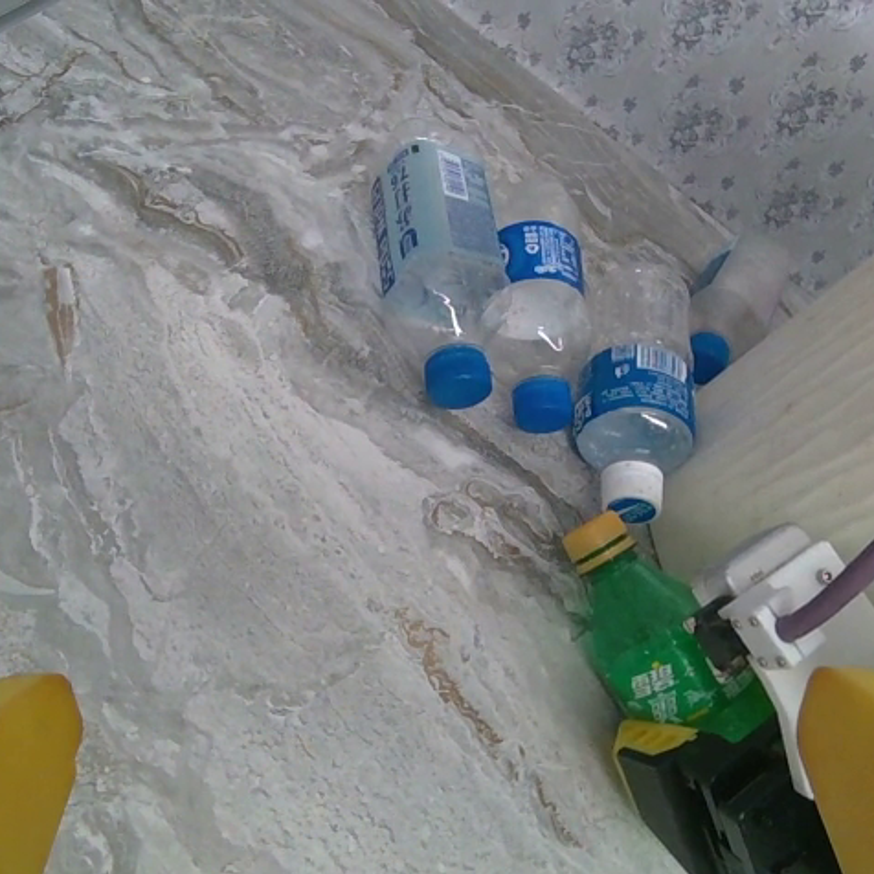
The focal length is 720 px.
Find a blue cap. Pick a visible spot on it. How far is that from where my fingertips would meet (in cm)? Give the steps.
Where the fingertips would meet: at (435, 712), depth: about 9.3 cm
Blue cap: at (456, 368), depth: about 34.4 cm
Forward = object depth - fingertip depth = 34.4 - 9.3 = 25.1 cm
Right of the fingertips: about 1.3 cm
Down from the fingertips: about -7.0 cm
Straight-line distance = sqrt(forward^2 + right^2 + down^2) = sqrt(25.1^2 + 1.3^2 + (-7.0)^2) = 26.1 cm
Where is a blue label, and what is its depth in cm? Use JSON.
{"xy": [540, 248], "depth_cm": 39.2}
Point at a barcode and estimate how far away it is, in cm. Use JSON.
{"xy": [450, 164], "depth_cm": 38.2}
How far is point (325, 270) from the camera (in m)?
0.39
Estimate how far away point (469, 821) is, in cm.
28.6
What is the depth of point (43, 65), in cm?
35.7
